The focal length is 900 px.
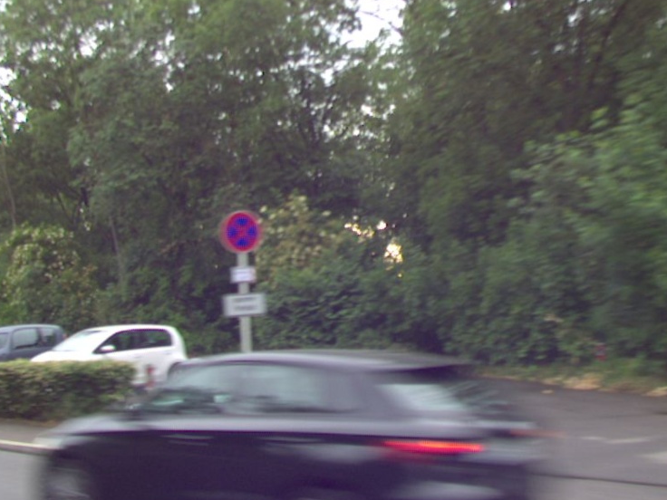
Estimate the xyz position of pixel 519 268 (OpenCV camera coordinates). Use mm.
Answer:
(4318, 436, 21208)

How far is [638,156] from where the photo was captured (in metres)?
17.7

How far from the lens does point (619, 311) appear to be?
60.7ft

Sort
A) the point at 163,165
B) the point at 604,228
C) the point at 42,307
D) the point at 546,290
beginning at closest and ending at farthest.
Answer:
the point at 604,228 → the point at 546,290 → the point at 163,165 → the point at 42,307

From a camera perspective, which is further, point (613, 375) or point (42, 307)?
point (42, 307)

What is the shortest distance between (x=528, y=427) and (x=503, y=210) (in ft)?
62.5

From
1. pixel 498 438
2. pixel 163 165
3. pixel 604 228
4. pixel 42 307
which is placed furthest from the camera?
pixel 42 307

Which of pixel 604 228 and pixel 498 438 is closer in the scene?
pixel 498 438

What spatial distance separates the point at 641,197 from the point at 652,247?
49.9 inches

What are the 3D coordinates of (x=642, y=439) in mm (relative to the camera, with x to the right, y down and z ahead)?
(1586, 951, 4635)

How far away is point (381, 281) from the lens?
26066 millimetres

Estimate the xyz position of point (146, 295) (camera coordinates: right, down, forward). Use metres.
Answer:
(-7.59, 1.83, 36.45)

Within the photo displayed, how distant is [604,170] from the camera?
61.1ft

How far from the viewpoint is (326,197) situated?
3414cm

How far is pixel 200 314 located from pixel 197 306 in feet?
4.49

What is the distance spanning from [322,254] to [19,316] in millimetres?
18015

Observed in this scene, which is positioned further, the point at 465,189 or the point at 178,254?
the point at 178,254

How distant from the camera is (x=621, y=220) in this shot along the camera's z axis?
63.0ft

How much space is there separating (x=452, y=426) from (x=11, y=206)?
168ft

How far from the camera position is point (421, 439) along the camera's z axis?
4.77m

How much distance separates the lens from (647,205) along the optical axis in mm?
16880

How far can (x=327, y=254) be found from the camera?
29.7 m

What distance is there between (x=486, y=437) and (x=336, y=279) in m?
23.4
